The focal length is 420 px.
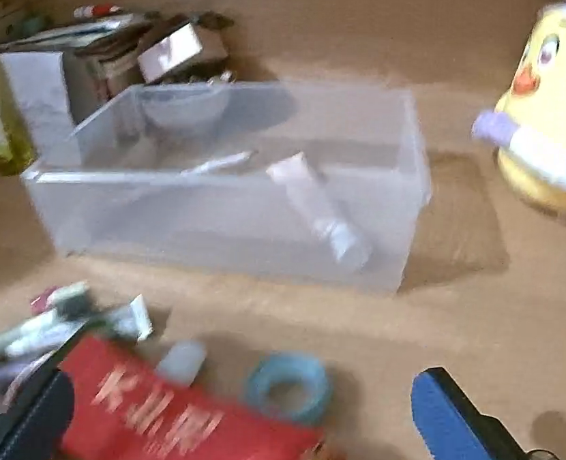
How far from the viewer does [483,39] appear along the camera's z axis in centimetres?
35.7

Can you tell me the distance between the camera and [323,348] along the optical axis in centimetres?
22.4

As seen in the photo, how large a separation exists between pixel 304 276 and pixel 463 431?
0.185 meters

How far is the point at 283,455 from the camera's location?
14.9 centimetres

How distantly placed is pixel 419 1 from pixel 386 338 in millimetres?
324

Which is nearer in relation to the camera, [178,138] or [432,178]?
[432,178]

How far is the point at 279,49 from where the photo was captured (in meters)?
0.434

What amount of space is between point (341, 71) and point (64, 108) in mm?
290

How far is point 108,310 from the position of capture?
9.90 inches

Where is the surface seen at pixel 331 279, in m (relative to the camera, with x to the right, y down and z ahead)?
(0.030, 0.030, 0.257)

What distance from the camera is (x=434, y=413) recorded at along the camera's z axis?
0.314 feet

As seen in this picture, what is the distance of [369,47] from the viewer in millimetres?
404

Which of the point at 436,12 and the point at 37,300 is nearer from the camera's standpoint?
the point at 37,300

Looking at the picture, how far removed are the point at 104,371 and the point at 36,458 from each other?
10.2cm

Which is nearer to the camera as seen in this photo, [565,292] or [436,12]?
[565,292]

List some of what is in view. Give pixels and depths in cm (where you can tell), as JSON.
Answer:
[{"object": "white tube", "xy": [316, 207], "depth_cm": 22.3}, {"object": "wooden worktop", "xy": [487, 324], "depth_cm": 23.0}, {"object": "clear plastic bin", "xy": [234, 207]}]

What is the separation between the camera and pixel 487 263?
271mm

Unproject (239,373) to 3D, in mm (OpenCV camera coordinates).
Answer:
(-23, 76, 214)
